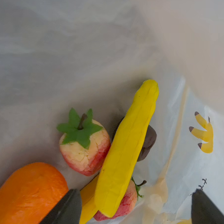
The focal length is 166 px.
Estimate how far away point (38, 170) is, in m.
0.156
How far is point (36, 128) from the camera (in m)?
0.162
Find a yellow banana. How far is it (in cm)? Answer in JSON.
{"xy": [128, 148], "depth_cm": 17.7}
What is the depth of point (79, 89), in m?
0.185
